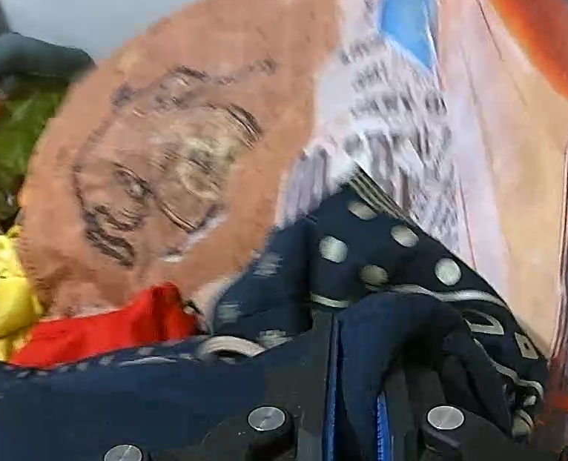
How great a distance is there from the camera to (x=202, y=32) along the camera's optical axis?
49.8cm

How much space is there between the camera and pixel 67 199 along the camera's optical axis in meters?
0.47

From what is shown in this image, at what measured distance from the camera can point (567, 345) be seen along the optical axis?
0.18m

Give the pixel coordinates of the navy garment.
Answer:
[122,414]

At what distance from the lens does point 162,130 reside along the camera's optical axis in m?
0.46

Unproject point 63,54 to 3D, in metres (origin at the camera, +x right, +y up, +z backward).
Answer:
(-0.792, 0.600, -1.388)

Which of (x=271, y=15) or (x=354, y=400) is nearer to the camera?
(x=354, y=400)

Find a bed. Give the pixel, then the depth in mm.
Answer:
[509, 113], 271 mm

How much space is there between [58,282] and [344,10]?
17.12 inches

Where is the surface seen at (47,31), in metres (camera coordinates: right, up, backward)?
(-0.887, 0.706, -1.399)

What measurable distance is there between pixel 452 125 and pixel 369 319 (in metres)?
0.21

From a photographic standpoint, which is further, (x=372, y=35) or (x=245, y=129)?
(x=245, y=129)

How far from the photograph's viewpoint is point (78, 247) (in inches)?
18.74

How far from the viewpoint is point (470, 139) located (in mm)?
273

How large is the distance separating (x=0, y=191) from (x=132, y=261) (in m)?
1.28

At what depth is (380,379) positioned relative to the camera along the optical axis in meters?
0.09

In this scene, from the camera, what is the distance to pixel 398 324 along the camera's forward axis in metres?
0.10

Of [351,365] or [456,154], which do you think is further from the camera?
[456,154]

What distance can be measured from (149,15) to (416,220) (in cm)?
135.0

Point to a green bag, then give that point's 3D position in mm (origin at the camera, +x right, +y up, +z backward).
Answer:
[4, 150], at (-935, 251, -1298)
